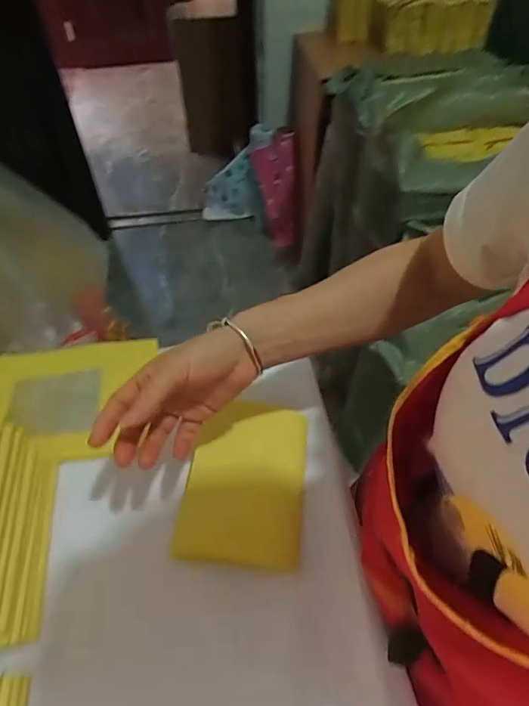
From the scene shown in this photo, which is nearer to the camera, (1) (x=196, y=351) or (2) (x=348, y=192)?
(1) (x=196, y=351)

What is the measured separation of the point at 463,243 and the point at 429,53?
5.527 feet

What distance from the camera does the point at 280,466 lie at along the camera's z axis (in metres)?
0.426

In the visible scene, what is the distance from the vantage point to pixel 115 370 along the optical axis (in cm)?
55.8

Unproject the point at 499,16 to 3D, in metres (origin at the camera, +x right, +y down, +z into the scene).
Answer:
(0.896, -1.281, 1.662)

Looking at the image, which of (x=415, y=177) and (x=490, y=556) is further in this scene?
(x=415, y=177)

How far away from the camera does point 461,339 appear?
0.237 meters

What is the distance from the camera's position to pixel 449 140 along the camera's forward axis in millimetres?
1055

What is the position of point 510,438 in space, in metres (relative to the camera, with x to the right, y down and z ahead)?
(0.098, 0.034, 0.174)

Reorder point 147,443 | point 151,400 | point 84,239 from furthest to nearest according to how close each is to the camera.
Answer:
point 84,239 → point 147,443 → point 151,400

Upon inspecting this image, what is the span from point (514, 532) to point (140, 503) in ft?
1.165

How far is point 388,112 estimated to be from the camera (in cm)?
110.1

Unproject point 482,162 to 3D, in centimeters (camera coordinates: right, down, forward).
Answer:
(52.4, -45.9, 105.0)

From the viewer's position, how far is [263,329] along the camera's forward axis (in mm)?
343

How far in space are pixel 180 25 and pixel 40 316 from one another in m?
1.466

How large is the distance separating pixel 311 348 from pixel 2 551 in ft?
1.036

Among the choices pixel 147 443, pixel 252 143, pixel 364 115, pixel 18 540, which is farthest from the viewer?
pixel 252 143

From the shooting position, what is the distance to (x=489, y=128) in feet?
3.580

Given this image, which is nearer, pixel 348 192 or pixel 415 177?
pixel 415 177

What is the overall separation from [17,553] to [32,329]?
0.386 meters

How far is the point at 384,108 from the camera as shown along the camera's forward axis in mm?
1121

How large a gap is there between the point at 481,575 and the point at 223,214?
8.002ft

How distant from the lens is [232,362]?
33.1 cm
